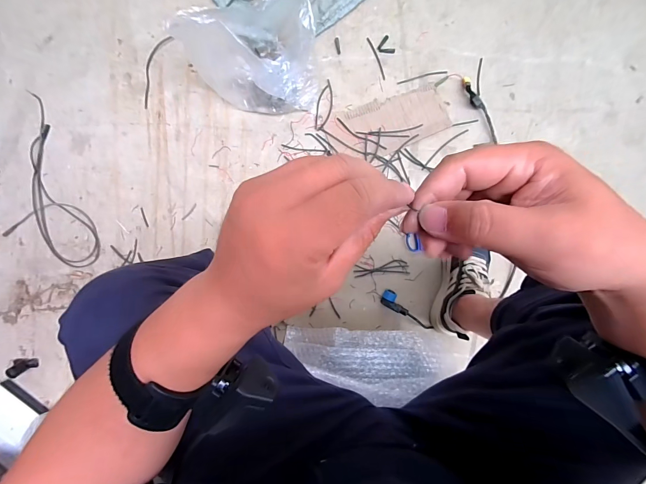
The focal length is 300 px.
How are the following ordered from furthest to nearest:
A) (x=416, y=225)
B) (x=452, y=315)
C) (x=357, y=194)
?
(x=452, y=315) → (x=416, y=225) → (x=357, y=194)

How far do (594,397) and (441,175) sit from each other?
0.192 m

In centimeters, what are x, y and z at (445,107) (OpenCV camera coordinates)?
(30.8, -33.6, 75.0)

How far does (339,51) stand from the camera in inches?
29.66

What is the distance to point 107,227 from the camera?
2.480 ft

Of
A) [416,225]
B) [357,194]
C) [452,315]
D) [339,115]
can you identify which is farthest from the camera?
[339,115]

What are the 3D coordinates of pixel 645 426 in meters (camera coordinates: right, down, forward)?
(0.250, 0.143, 0.232)

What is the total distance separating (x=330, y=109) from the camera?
752 millimetres

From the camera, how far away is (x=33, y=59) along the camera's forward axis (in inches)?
29.63

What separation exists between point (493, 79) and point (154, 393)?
931 millimetres

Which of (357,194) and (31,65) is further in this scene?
(31,65)

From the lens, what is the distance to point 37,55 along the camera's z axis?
75.2 centimetres

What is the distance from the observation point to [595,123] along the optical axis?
0.755 m

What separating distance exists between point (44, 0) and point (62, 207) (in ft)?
1.758

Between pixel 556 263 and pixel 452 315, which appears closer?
pixel 556 263

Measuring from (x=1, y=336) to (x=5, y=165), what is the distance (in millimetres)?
439

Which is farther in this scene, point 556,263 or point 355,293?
point 355,293

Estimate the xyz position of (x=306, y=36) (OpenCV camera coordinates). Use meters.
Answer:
(-0.033, -0.409, 0.593)

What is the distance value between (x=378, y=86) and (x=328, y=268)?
2.406 ft

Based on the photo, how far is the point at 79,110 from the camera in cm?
75.5

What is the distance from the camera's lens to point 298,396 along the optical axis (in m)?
0.375

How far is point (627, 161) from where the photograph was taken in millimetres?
764

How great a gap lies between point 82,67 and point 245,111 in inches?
17.00
